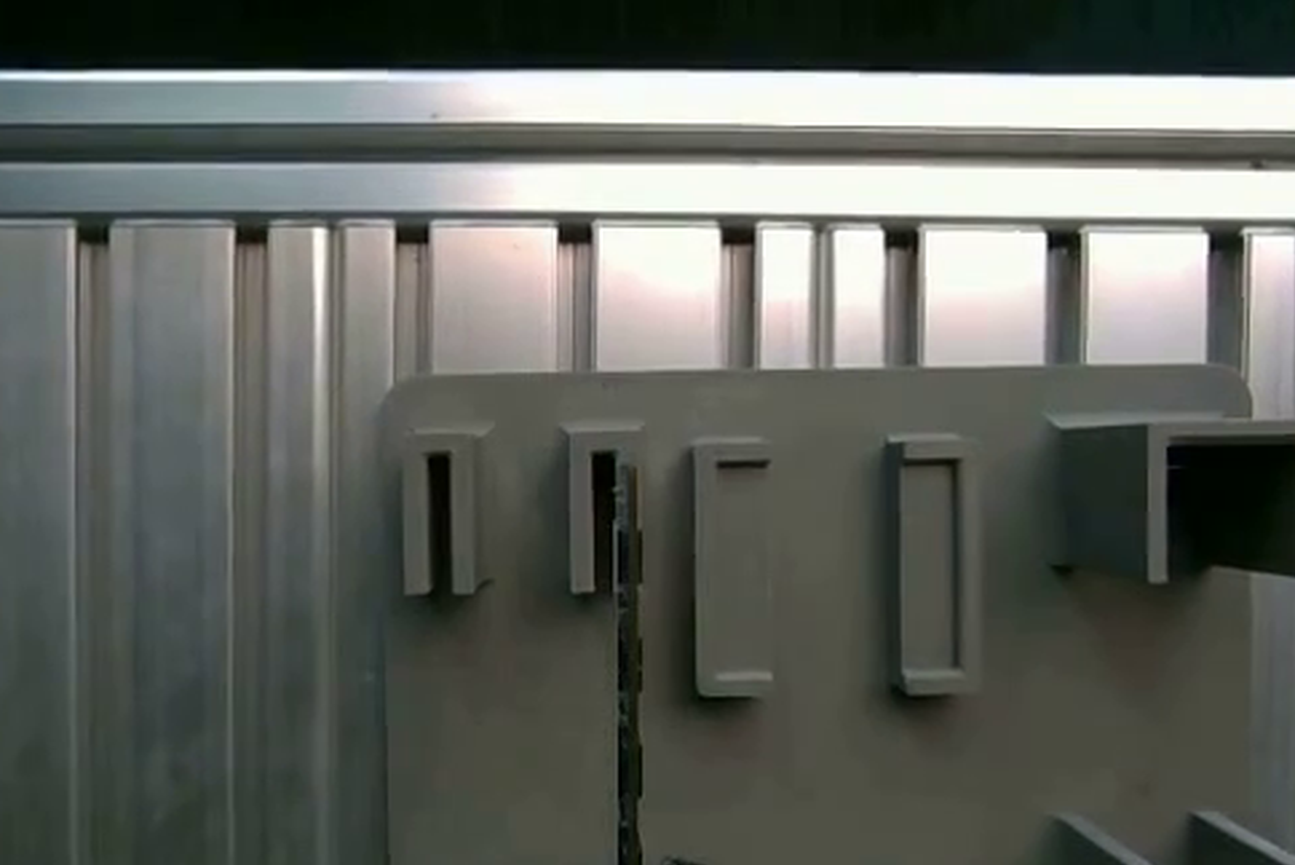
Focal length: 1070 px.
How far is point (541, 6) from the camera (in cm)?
106.6
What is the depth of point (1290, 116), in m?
0.25
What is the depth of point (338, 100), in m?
0.26
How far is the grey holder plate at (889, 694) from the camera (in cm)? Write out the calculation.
Physical size ≈ 20.5 cm
Edge pixels: (389, 737), (1248, 737)
Size in pixels = 1248 - 389 = 859 px
Depth = focal length × physical size / size in pixels = 1070 × 20.5 / 859 = 25.5 cm
